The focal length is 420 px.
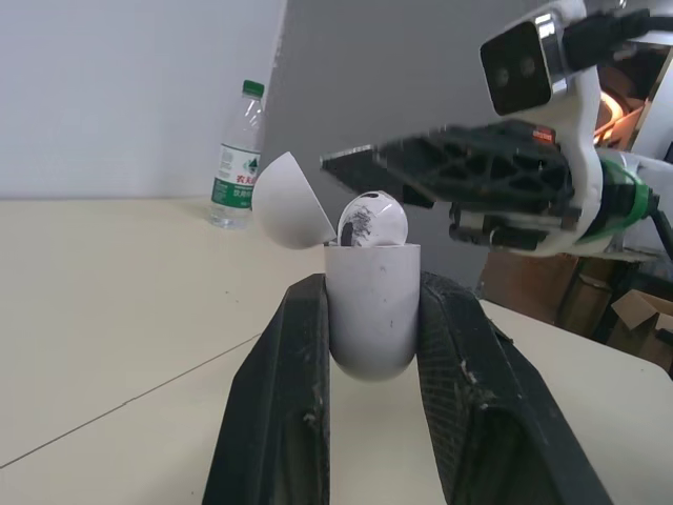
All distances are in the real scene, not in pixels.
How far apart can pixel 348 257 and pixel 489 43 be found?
0.161 meters

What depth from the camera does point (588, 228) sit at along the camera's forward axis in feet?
0.645

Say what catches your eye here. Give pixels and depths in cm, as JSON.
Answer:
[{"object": "small white earbud case", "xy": [369, 317], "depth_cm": 8.2}]

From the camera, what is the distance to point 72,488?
0.616 ft

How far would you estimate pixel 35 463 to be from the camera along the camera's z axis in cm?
19.5

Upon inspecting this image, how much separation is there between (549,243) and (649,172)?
0.076 metres

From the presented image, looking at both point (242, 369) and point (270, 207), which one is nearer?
point (242, 369)

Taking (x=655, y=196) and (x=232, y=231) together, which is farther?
(x=232, y=231)

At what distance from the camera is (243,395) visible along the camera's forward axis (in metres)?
0.063

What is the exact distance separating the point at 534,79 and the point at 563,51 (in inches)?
0.56

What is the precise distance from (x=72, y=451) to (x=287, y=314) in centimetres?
19.8

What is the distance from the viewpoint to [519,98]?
188 mm

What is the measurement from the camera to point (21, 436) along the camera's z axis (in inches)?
8.14

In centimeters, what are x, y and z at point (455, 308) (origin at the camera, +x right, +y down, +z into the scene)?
(2.2, 1.0, 7.7)

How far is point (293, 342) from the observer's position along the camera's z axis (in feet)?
0.228

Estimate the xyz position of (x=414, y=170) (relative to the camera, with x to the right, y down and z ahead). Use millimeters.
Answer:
(26, -27, 136)

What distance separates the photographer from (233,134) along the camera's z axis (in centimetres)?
60.7

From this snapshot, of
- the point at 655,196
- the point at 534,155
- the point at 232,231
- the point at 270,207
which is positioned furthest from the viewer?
the point at 232,231
